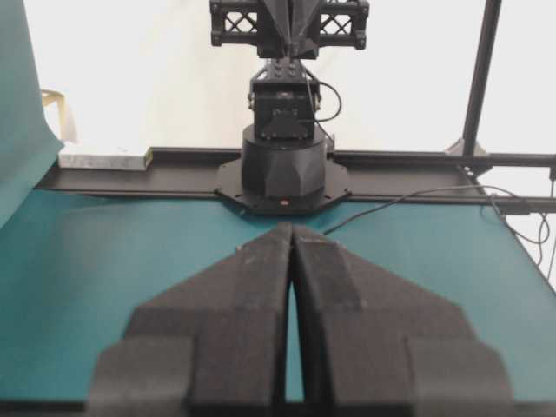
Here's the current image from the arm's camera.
Q1. Please tell me the depth of the spot at x=484, y=248 as seen from the camera.
(A) 68.8 cm
(B) 33.0 cm
(C) 15.8 cm
(D) 7.6 cm
A1. A

Q2. Please tell me the depth of the spot at x=303, y=24 as seen from the camera.
(A) 35.6 cm
(B) 63.7 cm
A2. B

Q3. Please tell me the depth of the spot at x=63, y=240 as seen from the camera.
(A) 70.2 cm
(B) 40.1 cm
A3. A

Q4. Please tell me the depth of the spot at x=320, y=169 as seen from the camera.
(A) 51.3 cm
(B) 78.6 cm
A4. B

Q5. Please tell me the depth of the spot at x=140, y=289 as seen from the camera.
(A) 12.3 cm
(B) 3.3 cm
(C) 6.4 cm
A5. A

Q6. Please tell me the depth of the spot at x=77, y=190 as seen from the camera.
(A) 45.2 cm
(B) 81.9 cm
A6. B

Q7. Looking at this photo, what's the depth of the spot at x=512, y=217?
(A) 77.8 cm
(B) 135.1 cm
A7. A

